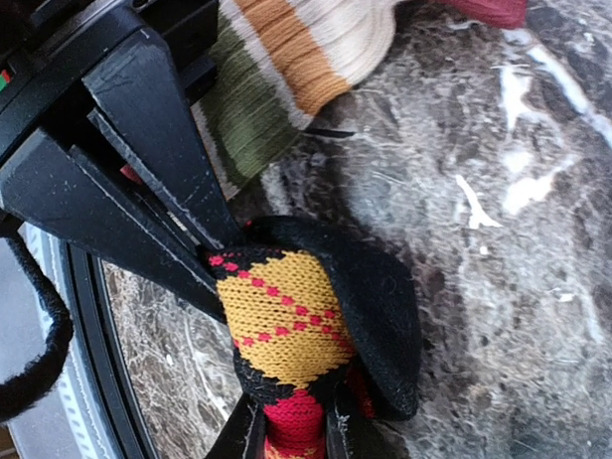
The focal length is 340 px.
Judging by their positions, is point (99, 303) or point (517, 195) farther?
point (99, 303)

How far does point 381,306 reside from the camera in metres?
0.081

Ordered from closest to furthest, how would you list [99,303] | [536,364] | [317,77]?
[536,364]
[317,77]
[99,303]

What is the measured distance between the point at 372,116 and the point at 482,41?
4.3 centimetres

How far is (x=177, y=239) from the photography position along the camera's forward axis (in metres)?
0.075

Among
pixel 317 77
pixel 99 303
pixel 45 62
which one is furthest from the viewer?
pixel 99 303

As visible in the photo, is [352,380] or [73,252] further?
[73,252]

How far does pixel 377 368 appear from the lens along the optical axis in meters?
0.076

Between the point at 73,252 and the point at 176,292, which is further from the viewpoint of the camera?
the point at 73,252

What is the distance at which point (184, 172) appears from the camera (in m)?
0.070

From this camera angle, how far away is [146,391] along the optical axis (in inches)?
5.99

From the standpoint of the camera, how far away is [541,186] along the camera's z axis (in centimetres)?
7.7

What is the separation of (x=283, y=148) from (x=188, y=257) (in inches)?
2.16

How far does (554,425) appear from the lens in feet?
0.237

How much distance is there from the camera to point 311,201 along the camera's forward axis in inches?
4.29

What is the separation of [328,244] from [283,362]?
0.096 feet

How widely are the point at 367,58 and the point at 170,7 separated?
0.198ft

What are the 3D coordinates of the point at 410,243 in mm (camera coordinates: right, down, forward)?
(30, 4, 95)

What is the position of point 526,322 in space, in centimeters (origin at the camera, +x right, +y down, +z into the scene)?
(6.2, 2.6, 7.9)

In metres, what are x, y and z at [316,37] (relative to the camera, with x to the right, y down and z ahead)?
(0.004, -0.063, 0.100)

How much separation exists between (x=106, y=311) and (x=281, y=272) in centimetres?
14.6

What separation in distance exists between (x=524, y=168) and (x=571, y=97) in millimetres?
27

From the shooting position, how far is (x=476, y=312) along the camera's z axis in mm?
86
